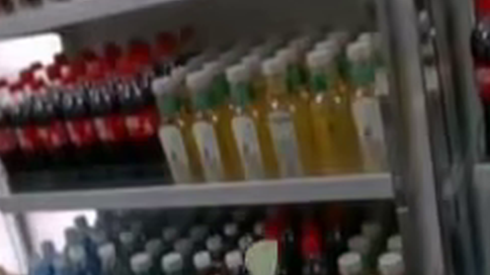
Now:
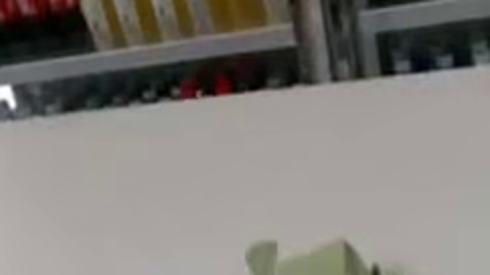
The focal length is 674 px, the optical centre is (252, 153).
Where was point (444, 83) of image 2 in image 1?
out of view
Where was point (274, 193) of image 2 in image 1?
out of view
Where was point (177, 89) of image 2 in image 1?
[260, 226]
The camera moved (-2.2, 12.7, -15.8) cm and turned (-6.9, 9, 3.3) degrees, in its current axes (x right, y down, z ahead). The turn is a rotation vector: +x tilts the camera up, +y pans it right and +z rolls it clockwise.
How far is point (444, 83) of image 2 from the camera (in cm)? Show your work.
Same point in image 1: out of view, so can't triangulate
Depth by eye ~ 60.6 cm
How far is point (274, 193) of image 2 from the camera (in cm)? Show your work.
Same point in image 1: out of view, so can't triangulate
Depth by eye ~ 49.9 cm
